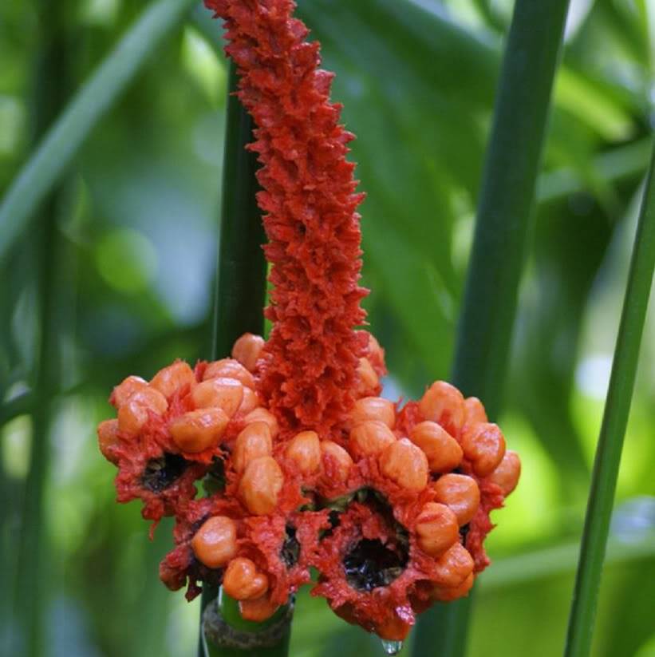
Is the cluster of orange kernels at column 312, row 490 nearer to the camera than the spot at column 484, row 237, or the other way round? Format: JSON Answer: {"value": "cluster of orange kernels at column 312, row 490"}
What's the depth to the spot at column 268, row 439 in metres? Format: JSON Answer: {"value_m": 0.274}
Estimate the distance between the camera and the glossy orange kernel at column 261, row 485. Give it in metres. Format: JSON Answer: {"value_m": 0.268}
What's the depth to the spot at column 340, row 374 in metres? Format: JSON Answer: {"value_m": 0.284}
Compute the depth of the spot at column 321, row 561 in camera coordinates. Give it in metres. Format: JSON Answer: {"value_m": 0.269}
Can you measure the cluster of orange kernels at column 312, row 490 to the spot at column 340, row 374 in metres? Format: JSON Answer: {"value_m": 0.020}
